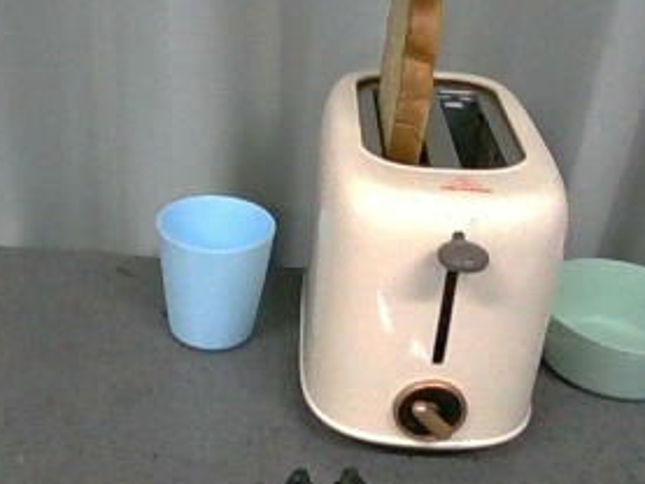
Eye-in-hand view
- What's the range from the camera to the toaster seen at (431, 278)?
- 46.4 centimetres.
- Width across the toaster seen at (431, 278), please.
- 12.7 centimetres.
